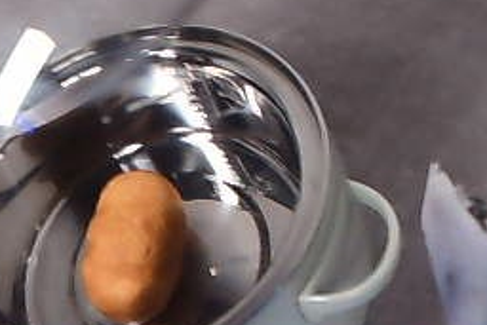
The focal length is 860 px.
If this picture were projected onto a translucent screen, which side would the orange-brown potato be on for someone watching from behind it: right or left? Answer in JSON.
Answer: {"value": "right"}
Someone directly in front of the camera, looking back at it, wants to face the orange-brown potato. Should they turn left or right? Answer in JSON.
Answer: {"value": "right"}
